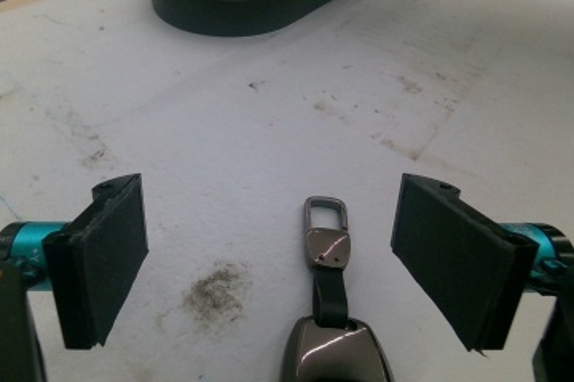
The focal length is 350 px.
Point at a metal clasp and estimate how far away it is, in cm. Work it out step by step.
Pixel: (327, 241)
Endpoints: (307, 233), (347, 231)
Size in pixels = √((347 − 307)² + (233 − 231)²) = 40 px
Real size ≈ 1.9 cm
Distance from the camera = focal length × real size / size in pixels = 350 × 1.9 / 40 = 16.6 cm
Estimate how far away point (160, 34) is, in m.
0.299
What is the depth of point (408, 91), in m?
0.253
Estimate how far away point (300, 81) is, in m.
0.258
